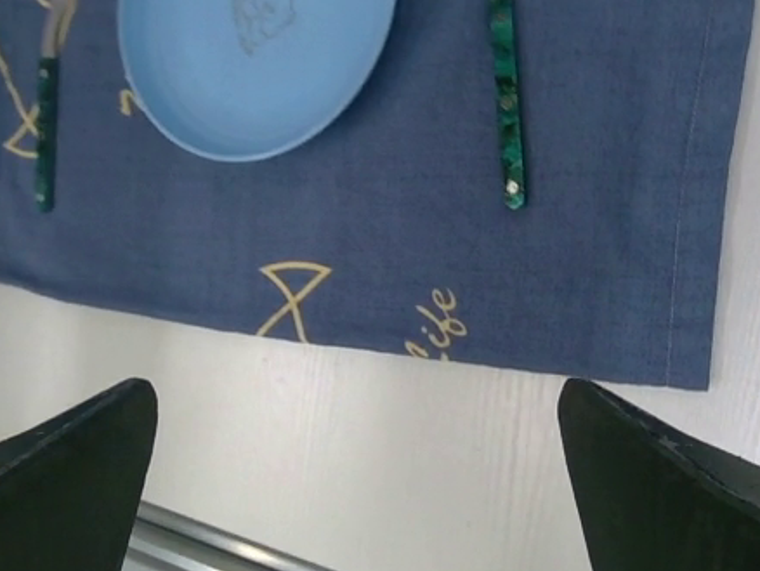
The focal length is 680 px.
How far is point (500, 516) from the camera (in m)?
0.390
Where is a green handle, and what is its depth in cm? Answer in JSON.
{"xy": [51, 66], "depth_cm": 50.5}
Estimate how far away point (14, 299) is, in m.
0.544
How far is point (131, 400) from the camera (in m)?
0.134
